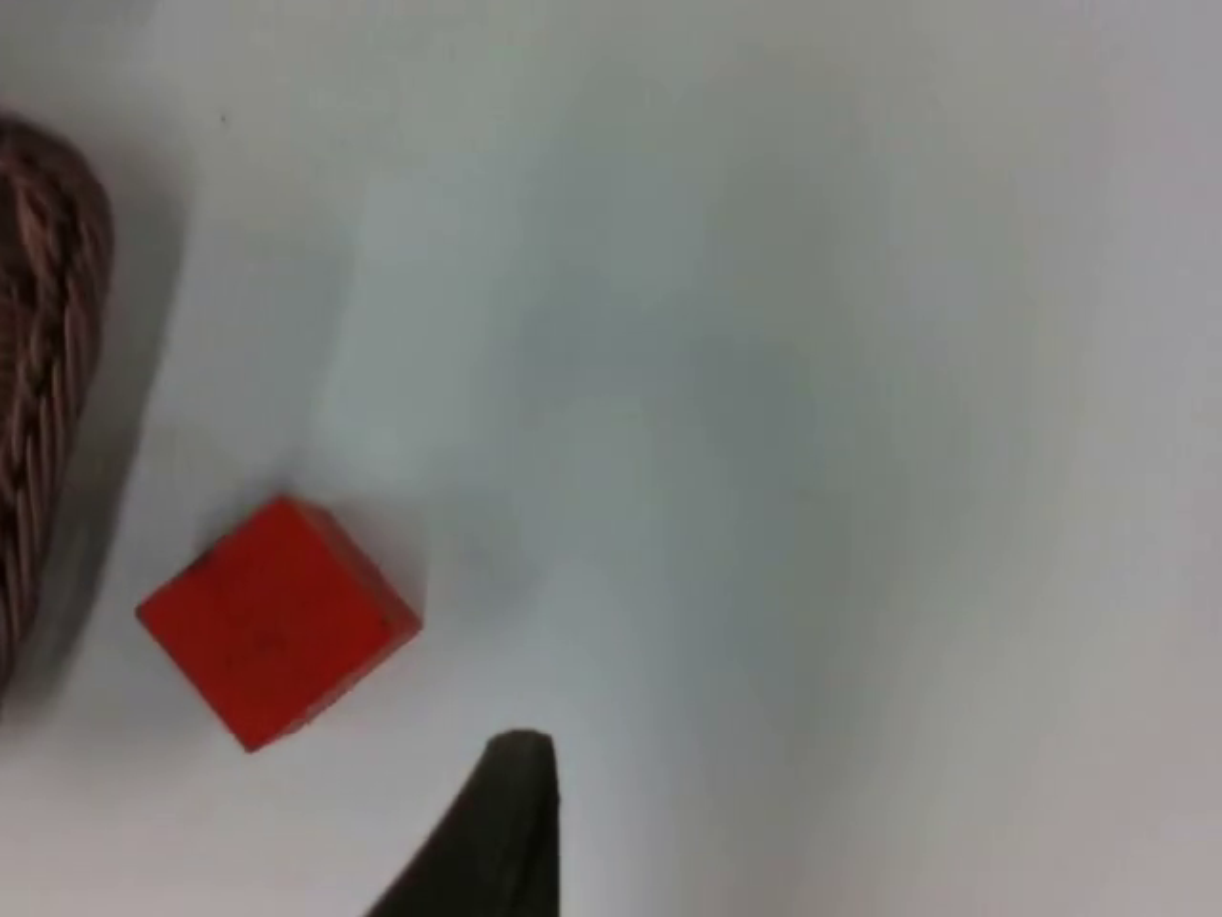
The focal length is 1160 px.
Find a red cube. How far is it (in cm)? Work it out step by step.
Location: (281, 616)
Edge pixels: (218, 544), (341, 694)
Apparent size = sqrt((341 - 218)^2 + (694 - 544)^2) = 194 px
Real size: about 5.0 cm
Distance from the camera = focal length * real size / apparent size = 1160 * 5.0 / 194 = 29.9 cm
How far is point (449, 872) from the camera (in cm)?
8.6
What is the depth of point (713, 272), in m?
0.359
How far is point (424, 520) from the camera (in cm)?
34.9
